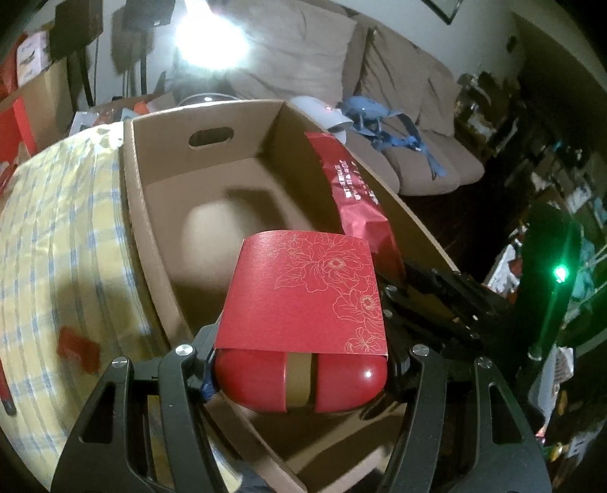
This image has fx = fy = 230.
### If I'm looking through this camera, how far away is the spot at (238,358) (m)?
0.066 m

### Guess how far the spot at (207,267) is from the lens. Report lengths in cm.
24.0 cm

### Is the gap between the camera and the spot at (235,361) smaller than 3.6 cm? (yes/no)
No

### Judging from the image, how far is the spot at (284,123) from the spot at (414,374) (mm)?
350 mm

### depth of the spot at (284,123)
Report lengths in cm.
32.2 cm

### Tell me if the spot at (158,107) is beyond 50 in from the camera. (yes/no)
No

